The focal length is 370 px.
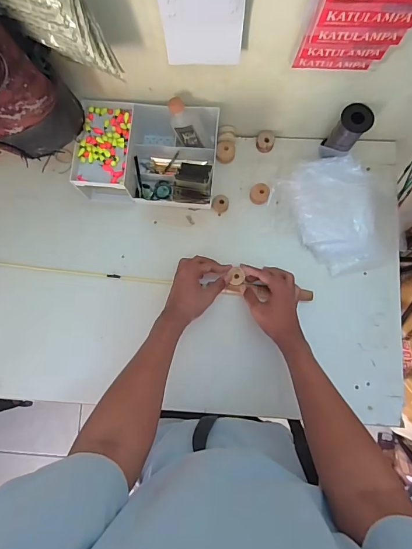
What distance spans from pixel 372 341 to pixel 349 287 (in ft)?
0.324

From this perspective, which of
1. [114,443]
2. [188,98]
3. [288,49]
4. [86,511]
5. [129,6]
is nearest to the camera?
[86,511]

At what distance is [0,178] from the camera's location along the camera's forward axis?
68.0 cm

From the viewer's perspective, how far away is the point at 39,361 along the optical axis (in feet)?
2.089

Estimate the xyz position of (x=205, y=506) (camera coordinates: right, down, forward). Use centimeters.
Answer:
(-0.1, 19.3, 32.0)

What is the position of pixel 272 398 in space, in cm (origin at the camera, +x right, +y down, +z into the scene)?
(10.9, 20.4, 62.7)

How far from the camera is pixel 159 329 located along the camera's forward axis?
530 mm

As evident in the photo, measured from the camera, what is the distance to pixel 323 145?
0.672 metres

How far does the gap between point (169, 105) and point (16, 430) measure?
1.355 meters

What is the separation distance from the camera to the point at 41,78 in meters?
0.444

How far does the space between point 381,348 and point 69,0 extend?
0.650 metres

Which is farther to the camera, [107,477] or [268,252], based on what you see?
[268,252]

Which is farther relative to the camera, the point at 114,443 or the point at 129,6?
the point at 129,6

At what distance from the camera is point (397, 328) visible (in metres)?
0.649

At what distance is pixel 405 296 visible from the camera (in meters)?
1.128

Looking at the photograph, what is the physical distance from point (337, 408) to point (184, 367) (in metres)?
0.260

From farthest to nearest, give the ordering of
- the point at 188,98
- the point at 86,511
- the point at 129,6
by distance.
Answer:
the point at 188,98 → the point at 129,6 → the point at 86,511

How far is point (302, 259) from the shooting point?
2.165 ft

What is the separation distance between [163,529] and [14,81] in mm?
476

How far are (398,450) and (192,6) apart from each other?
1353 millimetres

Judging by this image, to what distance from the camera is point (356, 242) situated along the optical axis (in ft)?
2.118

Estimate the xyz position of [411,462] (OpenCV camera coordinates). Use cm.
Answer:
(61.9, 56.7, 118.5)

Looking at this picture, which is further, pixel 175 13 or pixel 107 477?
pixel 175 13
